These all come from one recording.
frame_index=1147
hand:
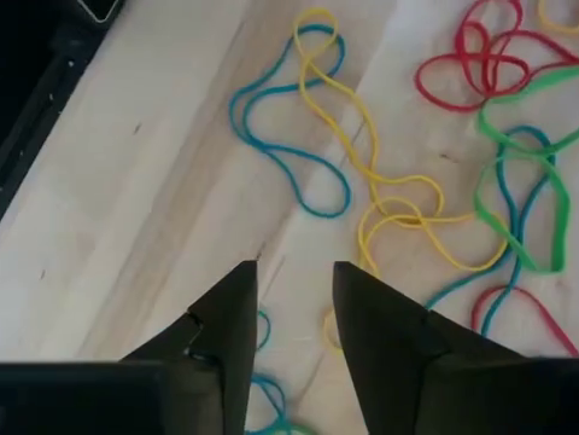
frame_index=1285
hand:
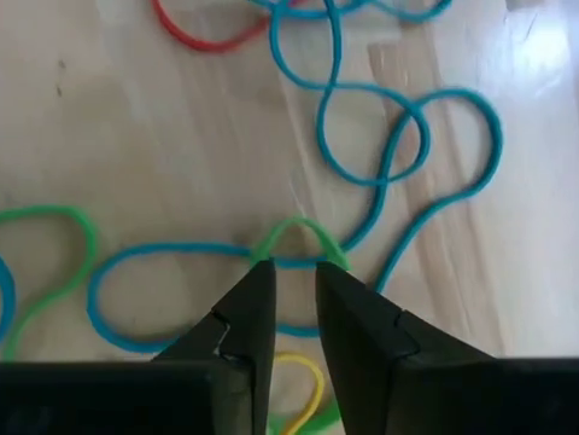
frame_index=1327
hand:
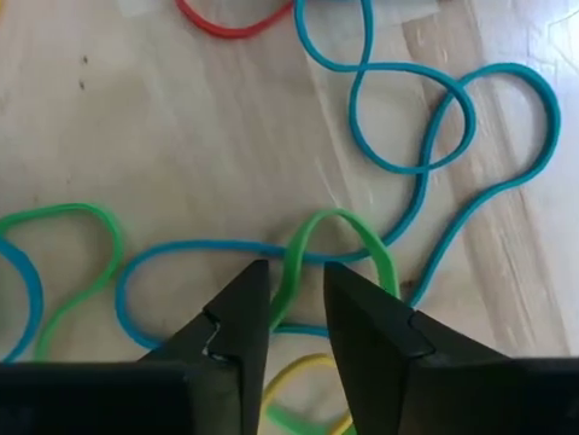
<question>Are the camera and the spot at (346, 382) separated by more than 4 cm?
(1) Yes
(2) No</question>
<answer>1</answer>
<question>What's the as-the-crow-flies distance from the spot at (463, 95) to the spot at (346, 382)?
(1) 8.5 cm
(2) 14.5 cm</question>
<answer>1</answer>
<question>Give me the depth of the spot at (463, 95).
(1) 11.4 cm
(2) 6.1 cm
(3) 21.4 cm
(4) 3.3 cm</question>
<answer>1</answer>
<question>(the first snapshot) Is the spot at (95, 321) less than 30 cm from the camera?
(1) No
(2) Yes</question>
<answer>2</answer>
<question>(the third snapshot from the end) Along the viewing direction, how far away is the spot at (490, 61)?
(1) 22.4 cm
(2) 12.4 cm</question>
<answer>1</answer>
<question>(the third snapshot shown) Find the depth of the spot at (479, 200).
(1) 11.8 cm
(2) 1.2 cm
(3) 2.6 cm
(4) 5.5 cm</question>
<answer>1</answer>
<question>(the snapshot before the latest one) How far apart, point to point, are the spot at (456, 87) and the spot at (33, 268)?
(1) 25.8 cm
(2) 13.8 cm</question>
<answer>2</answer>
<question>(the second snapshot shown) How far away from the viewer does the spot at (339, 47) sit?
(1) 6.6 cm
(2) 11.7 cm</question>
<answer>2</answer>
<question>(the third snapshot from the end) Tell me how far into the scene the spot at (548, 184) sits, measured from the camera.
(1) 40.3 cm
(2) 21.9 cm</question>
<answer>2</answer>
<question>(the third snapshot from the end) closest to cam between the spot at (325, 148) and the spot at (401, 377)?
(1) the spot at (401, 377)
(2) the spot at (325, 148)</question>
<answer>1</answer>
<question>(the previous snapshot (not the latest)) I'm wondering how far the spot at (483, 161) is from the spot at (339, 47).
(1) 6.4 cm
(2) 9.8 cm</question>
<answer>1</answer>
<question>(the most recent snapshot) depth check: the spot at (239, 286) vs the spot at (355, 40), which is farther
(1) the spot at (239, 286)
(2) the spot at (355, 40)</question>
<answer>2</answer>
